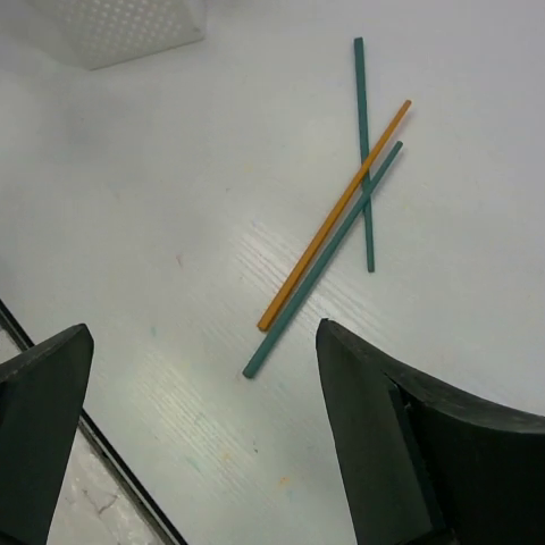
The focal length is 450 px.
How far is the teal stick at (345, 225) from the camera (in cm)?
29.9
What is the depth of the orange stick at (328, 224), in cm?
30.8
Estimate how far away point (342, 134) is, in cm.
32.4
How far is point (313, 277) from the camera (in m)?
0.29
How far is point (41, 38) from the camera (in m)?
0.46
